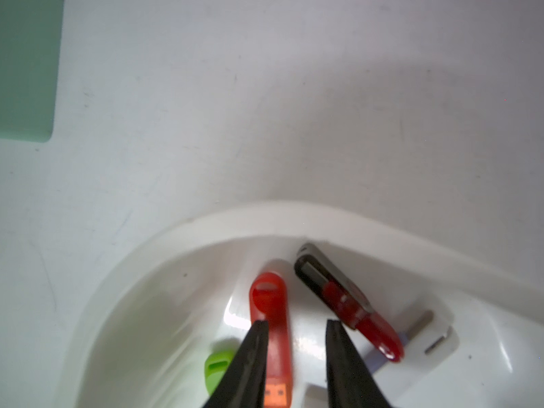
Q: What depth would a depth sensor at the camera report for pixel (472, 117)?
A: 8.7 cm
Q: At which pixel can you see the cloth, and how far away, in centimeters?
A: not visible
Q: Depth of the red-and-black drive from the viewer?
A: 9.4 cm
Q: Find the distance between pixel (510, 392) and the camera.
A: 9.9 cm
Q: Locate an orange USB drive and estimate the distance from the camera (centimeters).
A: (270, 304), 10.4 cm
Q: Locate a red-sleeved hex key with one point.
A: not in this picture
